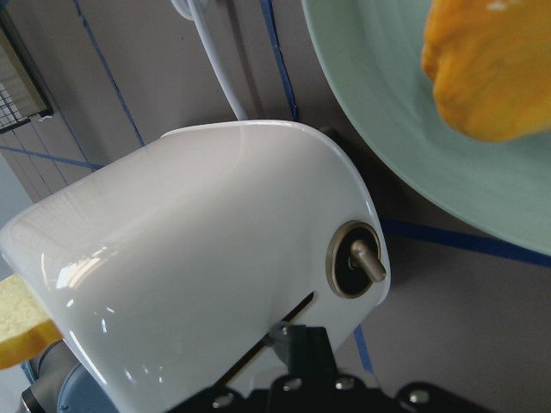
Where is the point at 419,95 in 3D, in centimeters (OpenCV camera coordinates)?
(6.0, -4.7, 17.1)

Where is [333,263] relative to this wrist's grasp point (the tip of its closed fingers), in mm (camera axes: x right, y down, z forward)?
(14, -32, 28)

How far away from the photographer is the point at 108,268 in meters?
0.15

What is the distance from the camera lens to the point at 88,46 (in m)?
0.40

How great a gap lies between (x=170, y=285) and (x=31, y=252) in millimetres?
79

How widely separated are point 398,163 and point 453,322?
0.12 metres

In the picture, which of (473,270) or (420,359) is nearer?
(473,270)

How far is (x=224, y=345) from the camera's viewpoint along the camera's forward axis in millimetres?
160

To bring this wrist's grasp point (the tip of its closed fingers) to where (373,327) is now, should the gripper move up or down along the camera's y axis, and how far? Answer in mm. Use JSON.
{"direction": "down", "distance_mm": 34}

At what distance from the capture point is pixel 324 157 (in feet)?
0.65

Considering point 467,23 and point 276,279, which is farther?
point 276,279

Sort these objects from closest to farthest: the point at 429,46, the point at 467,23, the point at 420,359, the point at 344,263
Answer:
the point at 467,23
the point at 429,46
the point at 344,263
the point at 420,359

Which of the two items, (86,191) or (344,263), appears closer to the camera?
(344,263)

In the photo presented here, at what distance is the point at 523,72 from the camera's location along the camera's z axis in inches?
4.32

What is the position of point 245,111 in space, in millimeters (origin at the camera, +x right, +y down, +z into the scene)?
(-24, -63, 271)

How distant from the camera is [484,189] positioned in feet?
0.54

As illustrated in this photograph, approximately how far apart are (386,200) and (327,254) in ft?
0.20

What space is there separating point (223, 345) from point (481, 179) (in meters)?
0.12

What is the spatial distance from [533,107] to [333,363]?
0.10 m

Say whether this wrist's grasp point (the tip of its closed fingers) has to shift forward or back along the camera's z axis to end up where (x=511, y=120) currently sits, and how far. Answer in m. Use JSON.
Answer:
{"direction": "back", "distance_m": 0.034}

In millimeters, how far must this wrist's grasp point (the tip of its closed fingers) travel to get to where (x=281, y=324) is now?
18

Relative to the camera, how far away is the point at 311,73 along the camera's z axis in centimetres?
21.6

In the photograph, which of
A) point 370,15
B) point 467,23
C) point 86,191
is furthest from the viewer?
point 86,191

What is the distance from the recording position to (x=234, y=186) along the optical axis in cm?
18.2

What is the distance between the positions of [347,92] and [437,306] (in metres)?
0.15

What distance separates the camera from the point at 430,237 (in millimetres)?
217

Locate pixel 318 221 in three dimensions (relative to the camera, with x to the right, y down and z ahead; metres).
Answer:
(0.018, 0.008, 0.187)
